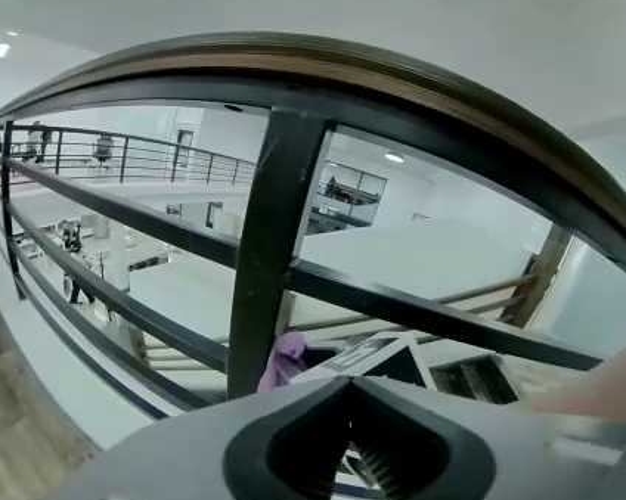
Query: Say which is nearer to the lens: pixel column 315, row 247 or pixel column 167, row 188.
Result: Pixel column 315, row 247.
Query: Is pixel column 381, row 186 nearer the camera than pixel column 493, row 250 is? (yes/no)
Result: No.
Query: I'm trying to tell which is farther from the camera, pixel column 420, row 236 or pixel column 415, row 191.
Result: Pixel column 415, row 191.
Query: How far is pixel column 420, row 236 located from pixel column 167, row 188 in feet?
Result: 16.5 ft.
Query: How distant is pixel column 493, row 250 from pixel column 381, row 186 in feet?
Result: 19.8 ft.
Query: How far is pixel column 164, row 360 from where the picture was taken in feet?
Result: 8.2 ft.
